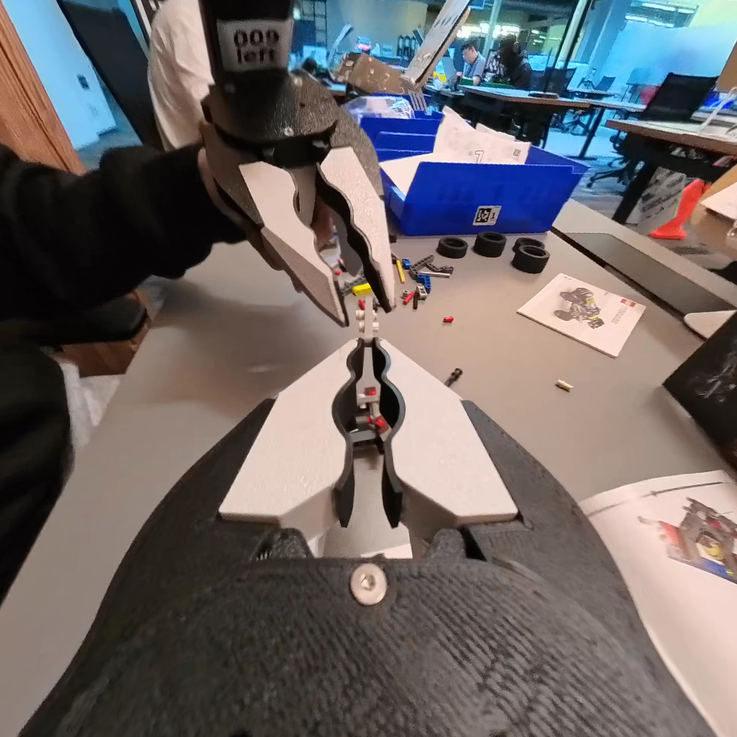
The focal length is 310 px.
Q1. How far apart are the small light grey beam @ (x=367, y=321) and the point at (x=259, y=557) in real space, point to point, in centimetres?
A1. around 10.9 cm

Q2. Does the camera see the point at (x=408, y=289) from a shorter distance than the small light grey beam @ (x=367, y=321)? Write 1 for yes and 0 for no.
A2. 0

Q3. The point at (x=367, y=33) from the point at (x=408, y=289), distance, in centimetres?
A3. around 637.1 cm

